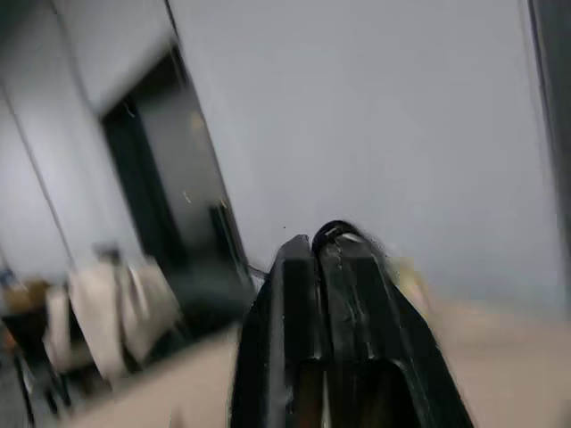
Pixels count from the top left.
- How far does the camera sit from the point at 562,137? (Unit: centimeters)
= 63.1
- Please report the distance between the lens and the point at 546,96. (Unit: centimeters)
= 62.4
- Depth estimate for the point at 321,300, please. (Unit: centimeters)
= 6.9
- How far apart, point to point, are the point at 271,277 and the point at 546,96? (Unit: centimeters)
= 76.1
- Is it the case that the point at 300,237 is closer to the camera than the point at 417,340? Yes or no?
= No
